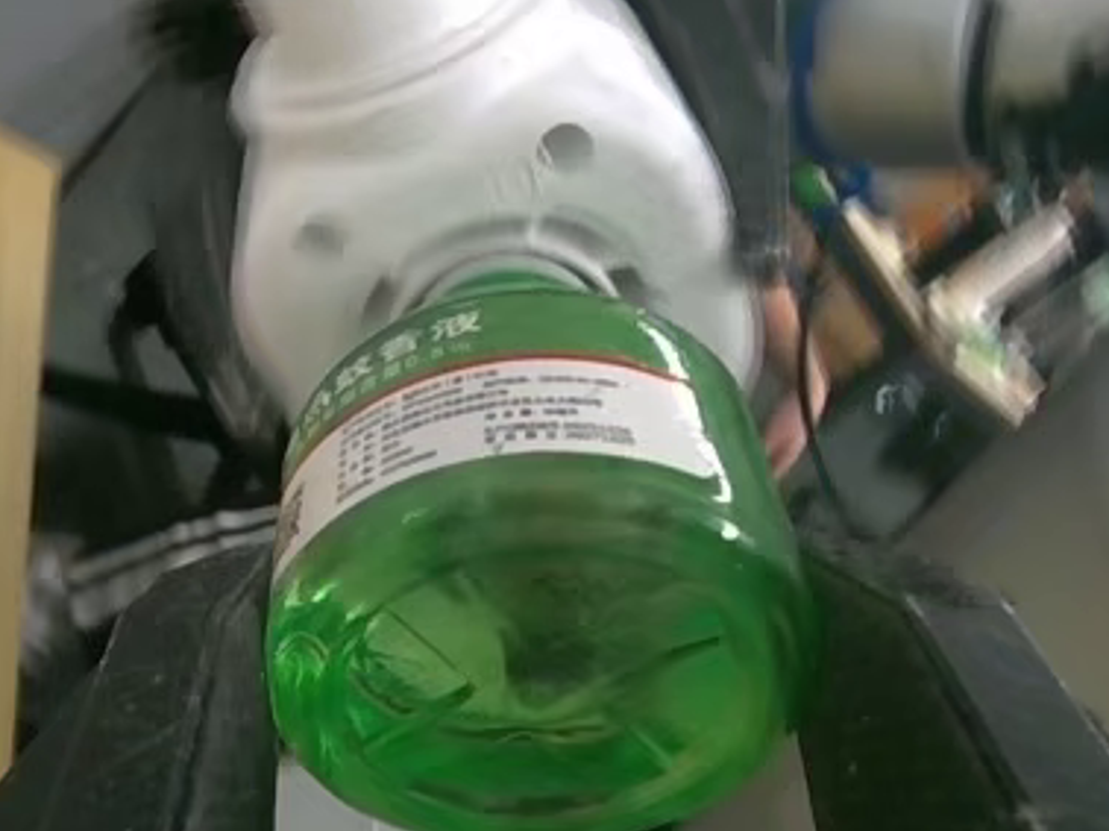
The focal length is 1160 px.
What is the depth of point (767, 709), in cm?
8.9
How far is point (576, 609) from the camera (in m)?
0.09
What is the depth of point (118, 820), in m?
0.06
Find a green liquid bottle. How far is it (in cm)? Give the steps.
Location: (538, 623)
Endpoints: (277, 540), (805, 589)
Span in the image = √((805 - 277)² + (589 - 540)²) = 530 px
Actual span ≈ 4.0 cm
Distance from the camera = focal length · actual span / span in the image = 1160 · 4.0 / 530 = 8.8 cm
